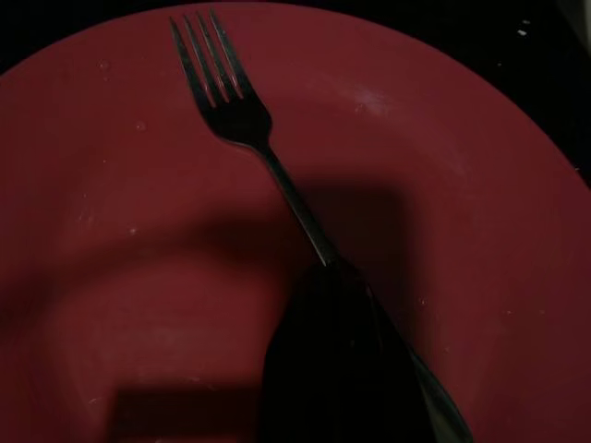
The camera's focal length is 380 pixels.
Q: distance between the fork near (242, 121) and point (318, 245)?
roughly 49mm
how far past point (438, 413) is point (496, 136), depth-wise
roughly 30mm
what depth is the fork near (242, 121) at
roughly 127mm
Guess how far point (365, 53) is from the lens.
roughly 128mm
How far away from the viewer does point (373, 248) sit?
roughly 117mm
How far back from the lens is point (318, 245)?
roughly 113mm
